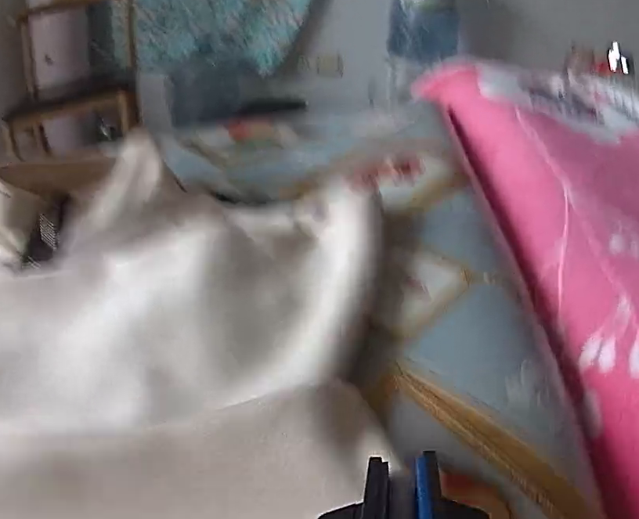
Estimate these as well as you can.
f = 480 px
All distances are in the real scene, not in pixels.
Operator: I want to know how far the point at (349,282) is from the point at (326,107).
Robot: roughly 178.5 cm
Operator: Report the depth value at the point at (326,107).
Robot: roughly 191.4 cm
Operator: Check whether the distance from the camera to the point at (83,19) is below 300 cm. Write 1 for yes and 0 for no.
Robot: 1
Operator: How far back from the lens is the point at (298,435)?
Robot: roughly 16.3 cm
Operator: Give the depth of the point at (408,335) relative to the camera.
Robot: roughly 22.4 cm
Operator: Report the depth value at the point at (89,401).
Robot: roughly 19.7 cm
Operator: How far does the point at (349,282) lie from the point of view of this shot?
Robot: roughly 24.7 cm
